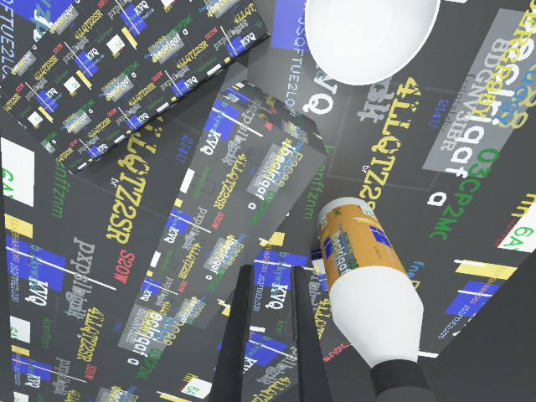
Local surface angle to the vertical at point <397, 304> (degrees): 28
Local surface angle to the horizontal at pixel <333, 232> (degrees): 90
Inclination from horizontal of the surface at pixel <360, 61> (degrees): 42
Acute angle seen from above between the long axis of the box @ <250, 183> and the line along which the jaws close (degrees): 62
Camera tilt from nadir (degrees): 31
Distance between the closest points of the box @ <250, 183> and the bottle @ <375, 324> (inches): 2.3
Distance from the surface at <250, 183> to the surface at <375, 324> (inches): 4.6
